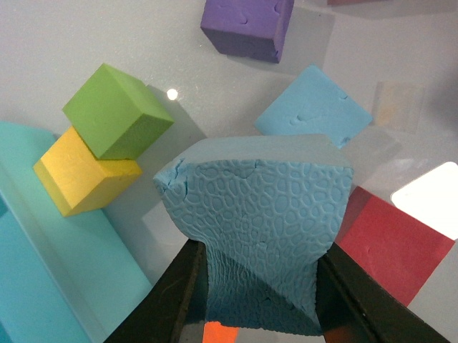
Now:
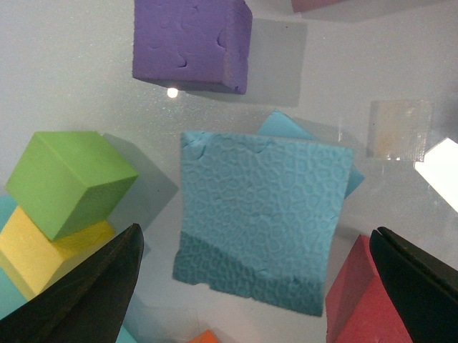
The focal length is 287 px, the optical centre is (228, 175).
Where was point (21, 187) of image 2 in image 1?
[78, 109]
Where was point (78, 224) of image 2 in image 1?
[120, 151]
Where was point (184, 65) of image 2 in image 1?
[245, 22]
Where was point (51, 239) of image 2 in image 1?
[98, 157]
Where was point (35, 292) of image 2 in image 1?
[71, 205]
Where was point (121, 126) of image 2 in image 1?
[164, 79]
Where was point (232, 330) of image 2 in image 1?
hidden
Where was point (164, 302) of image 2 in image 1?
[177, 240]
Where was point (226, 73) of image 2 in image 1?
[277, 33]
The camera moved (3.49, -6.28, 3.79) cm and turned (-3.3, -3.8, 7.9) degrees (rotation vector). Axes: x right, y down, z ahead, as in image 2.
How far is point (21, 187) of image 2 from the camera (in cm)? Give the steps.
Match in image 1: (78, 109)
Lens distortion: small
Without the rotation = (78, 109) rotated by (3.3, 3.8, -7.9) degrees = (91, 114)
Disparity in y = 114 − 187 = -73 px
Pixels from centre = 114 − 175 = -61 px
Depth = (focal length × move down − pixels from centre × move ahead) / disparity = (287 × (-6.28) − (-61) × 3.79) / (-73) = (-1802.36 − (-231.19)) / (-73) = -1571.17 / (-73) = 21.5 cm
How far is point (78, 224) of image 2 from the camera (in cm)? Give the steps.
Match in image 1: (120, 151)
Lens distortion: small
Without the rotation = (120, 151) rotated by (3.3, 3.8, -7.9) degrees = (137, 149)
Disparity in y = 149 − 224 = -75 px
Pixels from centre = 149 − 175 = -26 px
Depth = (focal length × move down − pixels from centre × move ahead) / disparity = (287 × (-6.28) − (-26) × 3.79) / (-75) = (-1802.36 − (-98.54)) / (-75) = -1703.82 / (-75) = 22.7 cm
